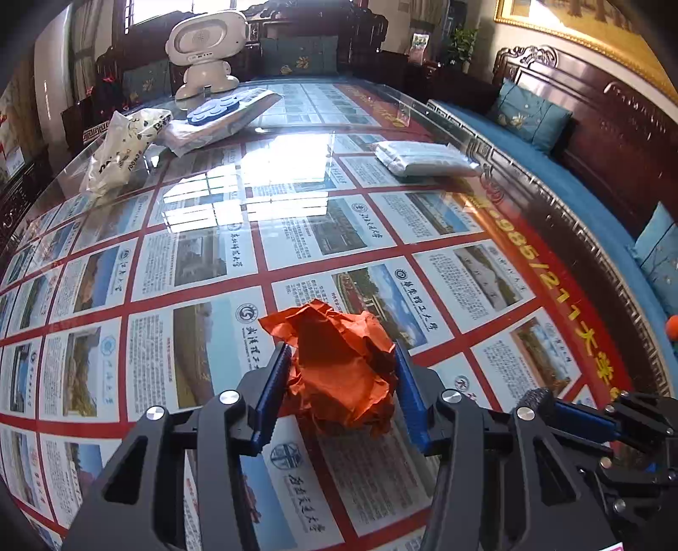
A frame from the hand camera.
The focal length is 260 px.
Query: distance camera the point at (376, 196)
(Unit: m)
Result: 0.236 meters
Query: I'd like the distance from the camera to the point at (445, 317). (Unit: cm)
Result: 16.0 centimeters
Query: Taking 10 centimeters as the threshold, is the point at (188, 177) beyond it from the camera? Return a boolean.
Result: True
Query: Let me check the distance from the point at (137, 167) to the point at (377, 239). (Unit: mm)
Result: 336 millimeters
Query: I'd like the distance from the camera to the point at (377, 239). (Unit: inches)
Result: 7.8 inches
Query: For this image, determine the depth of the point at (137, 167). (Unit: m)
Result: 0.249 meters
